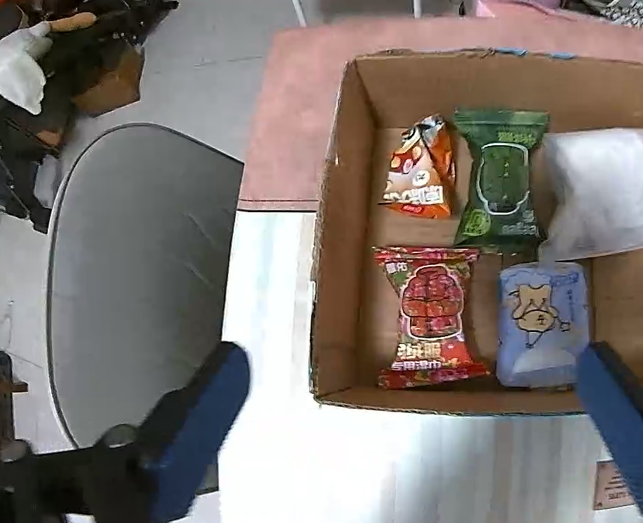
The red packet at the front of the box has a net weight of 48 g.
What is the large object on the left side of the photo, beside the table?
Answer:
It is a chair with a grey surface.
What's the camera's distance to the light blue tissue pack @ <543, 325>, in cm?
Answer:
29 centimetres
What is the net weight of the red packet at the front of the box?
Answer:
The net weight of the red packet is 48 g.
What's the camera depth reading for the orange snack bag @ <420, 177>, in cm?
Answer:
32 centimetres
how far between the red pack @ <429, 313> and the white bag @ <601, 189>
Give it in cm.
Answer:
16 centimetres
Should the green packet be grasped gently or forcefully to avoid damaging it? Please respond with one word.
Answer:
Gently
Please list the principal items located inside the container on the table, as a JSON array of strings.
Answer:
["orange snack packet", "green packet", "white packet", "red packet", "light blue packet with a cartoon animal"]
